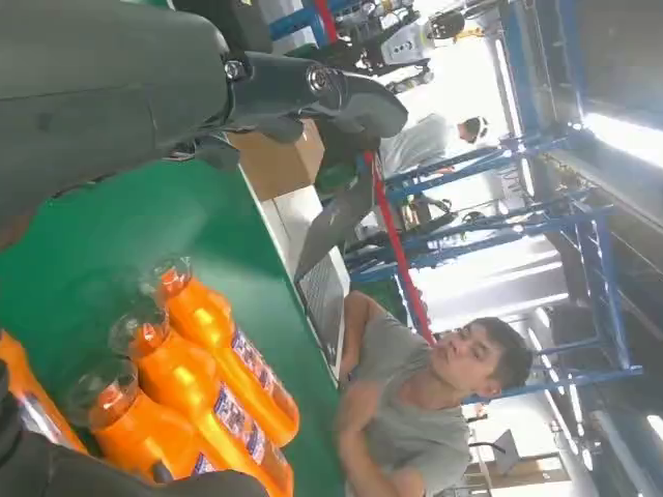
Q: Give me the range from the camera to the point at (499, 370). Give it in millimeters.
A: 910mm
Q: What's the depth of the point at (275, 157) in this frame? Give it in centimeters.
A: 83.3cm
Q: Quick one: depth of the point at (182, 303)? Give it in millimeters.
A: 467mm
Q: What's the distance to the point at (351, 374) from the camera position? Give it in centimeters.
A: 108.4cm
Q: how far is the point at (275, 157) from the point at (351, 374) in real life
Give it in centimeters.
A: 56.2cm
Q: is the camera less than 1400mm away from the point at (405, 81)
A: no
